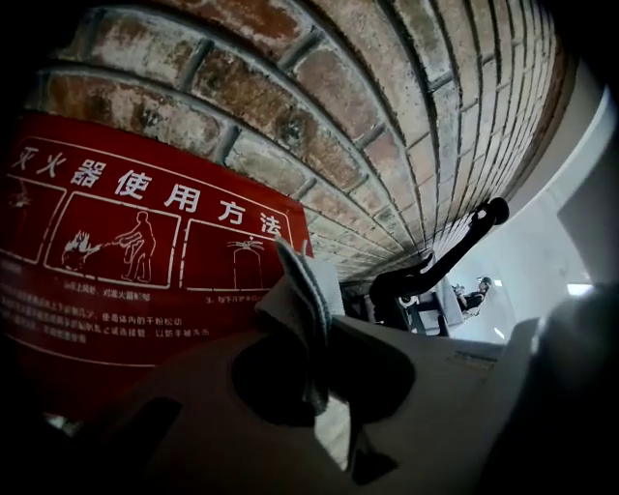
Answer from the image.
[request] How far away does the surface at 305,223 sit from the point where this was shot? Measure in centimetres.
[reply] 18.8 centimetres
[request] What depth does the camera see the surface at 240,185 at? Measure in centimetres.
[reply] 12.8 centimetres
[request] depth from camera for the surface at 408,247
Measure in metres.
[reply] 0.705 metres
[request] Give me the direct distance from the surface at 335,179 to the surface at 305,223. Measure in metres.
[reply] 0.084 metres
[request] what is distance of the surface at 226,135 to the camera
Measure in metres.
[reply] 0.113 metres
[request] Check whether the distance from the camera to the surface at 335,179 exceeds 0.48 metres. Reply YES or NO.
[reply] NO
